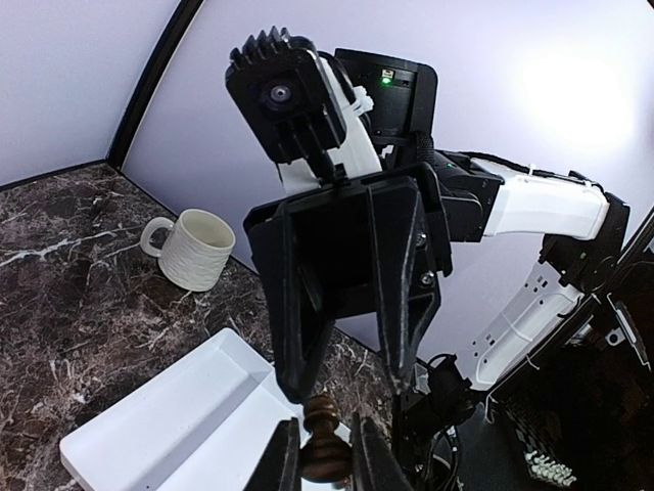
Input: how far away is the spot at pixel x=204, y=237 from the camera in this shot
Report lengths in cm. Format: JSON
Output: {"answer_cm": 51.5}
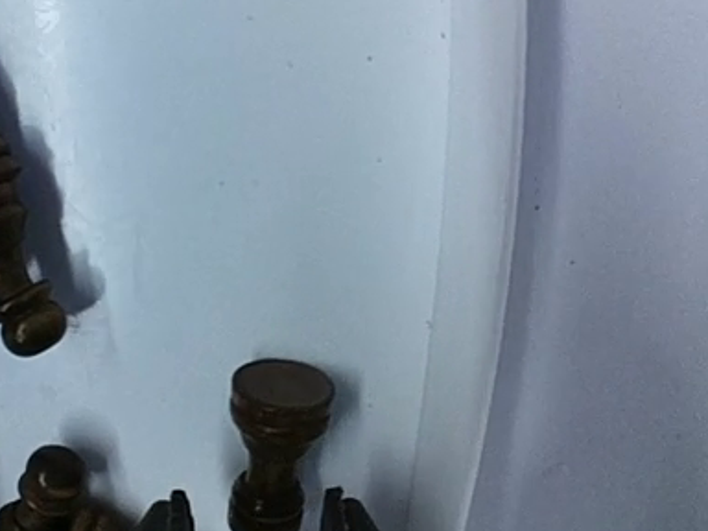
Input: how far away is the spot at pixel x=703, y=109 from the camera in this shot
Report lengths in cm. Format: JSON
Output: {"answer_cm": 10.1}
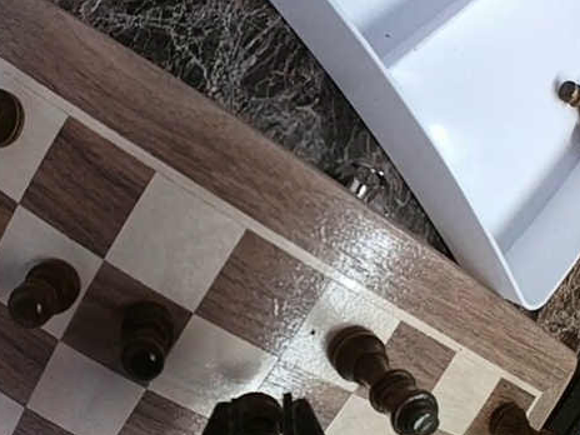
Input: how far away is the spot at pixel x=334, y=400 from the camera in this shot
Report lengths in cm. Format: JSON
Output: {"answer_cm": 13.6}
